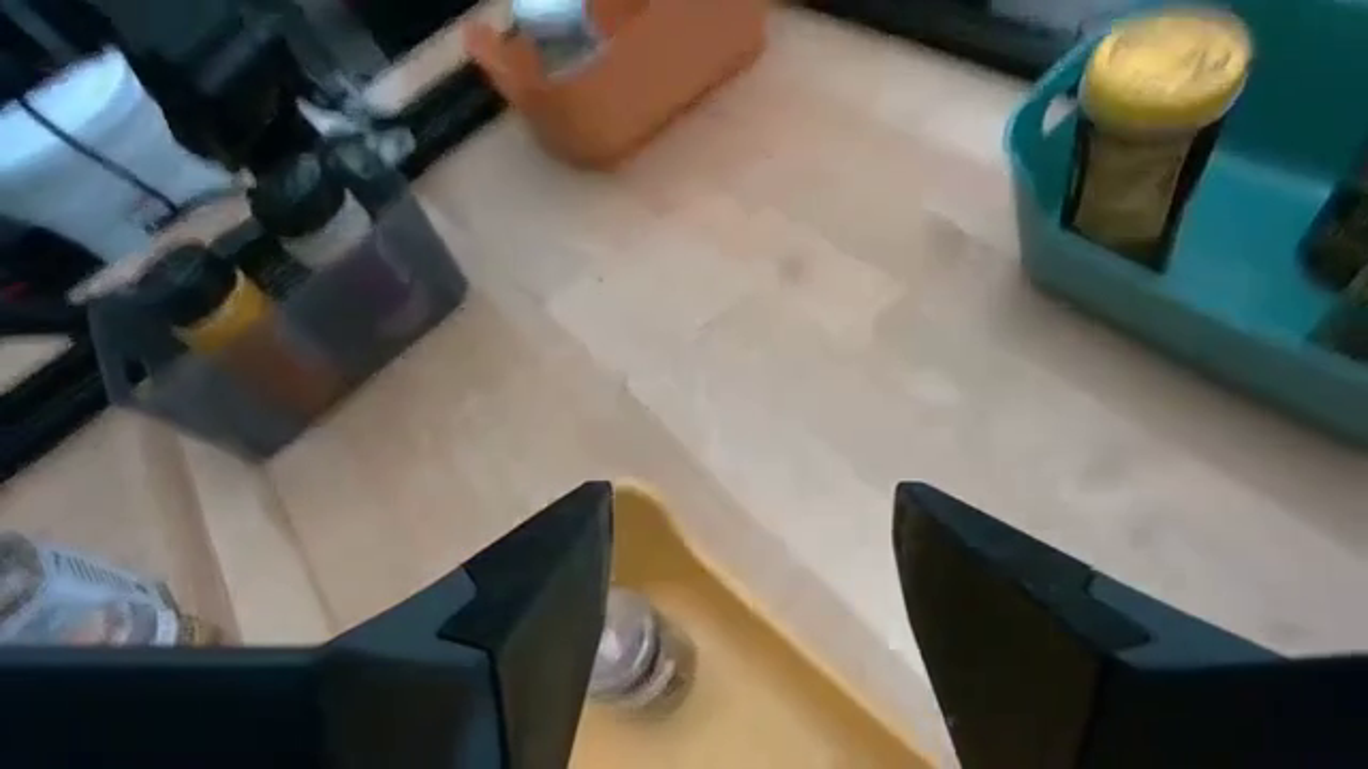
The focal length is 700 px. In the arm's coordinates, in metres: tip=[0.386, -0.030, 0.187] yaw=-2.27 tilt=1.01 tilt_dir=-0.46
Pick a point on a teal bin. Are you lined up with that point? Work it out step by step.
Teal bin: pixel (1242, 340)
Where the gripper would land, going straight down: (896, 712)
Gap right in the image: about 0.148 m
Gap up in the image: about 0.114 m
Image right, in the arm's axes = (cos(yaw), sin(yaw)) = (cos(-2.27), sin(-2.27)) = (-0.644, -0.765)
Image up, in the arm's axes = (-sin(yaw), cos(yaw)) = (0.765, -0.644)
Move = gap right * image right + gap up * image up = 0.148 * (-0.644, -0.765) + 0.114 * (0.765, -0.644) = (-0.008, -0.187) m
New position = tip + move = (0.386, -0.030) + (-0.008, -0.187) = (0.378, -0.217) m
Length of the move = sqrt((-0.008)^2 + (-0.187)^2) = 0.187 m
Lined up (within 0.02 m)? 0.187 >= 0.02, so no
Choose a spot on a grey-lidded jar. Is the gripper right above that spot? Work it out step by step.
Grey-lidded jar: pixel (648, 654)
Where the gripper would land, going straight down: (896, 712)
Gap right in the image: about -0.075 m
Gap up in the image: about 0.013 m
Image right, in the arm's axes = (cos(yaw), sin(yaw)) = (cos(-2.27), sin(-2.27)) = (-0.644, -0.765)
Image up, in the arm's axes = (-sin(yaw), cos(yaw)) = (0.765, -0.644)
Move = gap right * image right + gap up * image up = -0.075 * (-0.644, -0.765) + 0.013 * (0.765, -0.644) = (0.058, 0.049) m
New position = tip + move = (0.386, -0.030) + (0.058, 0.049) = (0.444, 0.019) m
Length of the move = sqrt(0.058^2 + 0.049^2) = 0.076 m
Lined up (within 0.02 m)? 0.076 >= 0.02, so no
